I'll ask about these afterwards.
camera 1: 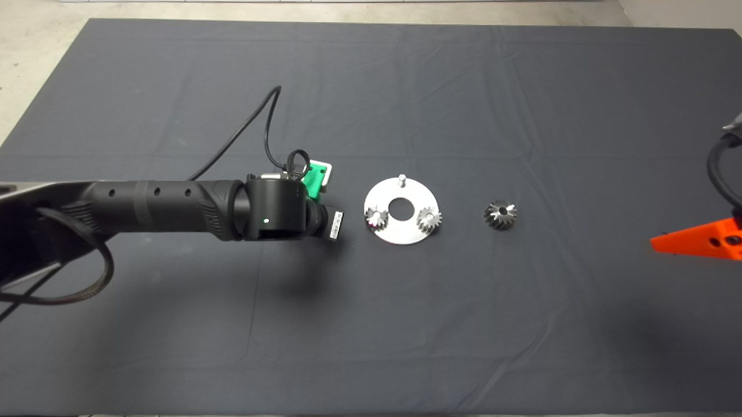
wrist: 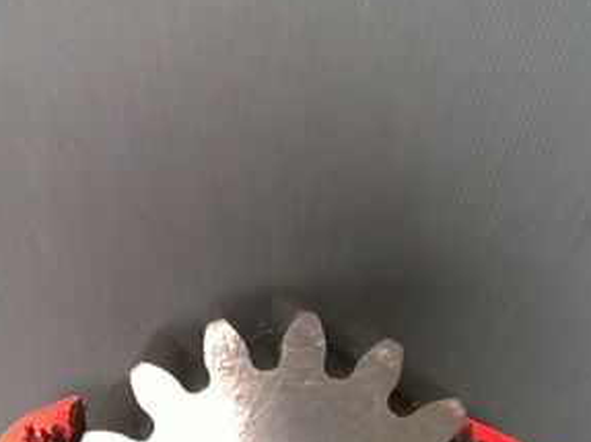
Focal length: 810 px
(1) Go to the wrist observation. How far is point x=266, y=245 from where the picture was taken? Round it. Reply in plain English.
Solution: The picture puts point x=266, y=245 at a depth of 11 cm.
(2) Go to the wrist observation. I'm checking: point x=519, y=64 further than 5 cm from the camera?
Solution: Yes.
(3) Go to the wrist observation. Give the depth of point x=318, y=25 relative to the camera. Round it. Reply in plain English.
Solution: The z-distance from the camera to point x=318, y=25 is 11 cm.
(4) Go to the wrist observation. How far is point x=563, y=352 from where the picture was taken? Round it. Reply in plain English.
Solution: The z-distance from the camera to point x=563, y=352 is 11 cm.
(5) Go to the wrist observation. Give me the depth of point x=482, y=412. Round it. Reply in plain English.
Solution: In camera coordinates, point x=482, y=412 has a depth of 11 cm.
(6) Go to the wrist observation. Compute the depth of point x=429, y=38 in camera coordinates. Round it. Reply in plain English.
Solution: Relative to the camera, point x=429, y=38 sits at a depth of 11 cm.
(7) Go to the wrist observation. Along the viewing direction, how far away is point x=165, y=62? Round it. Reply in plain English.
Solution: The depth at point x=165, y=62 is 10 cm.
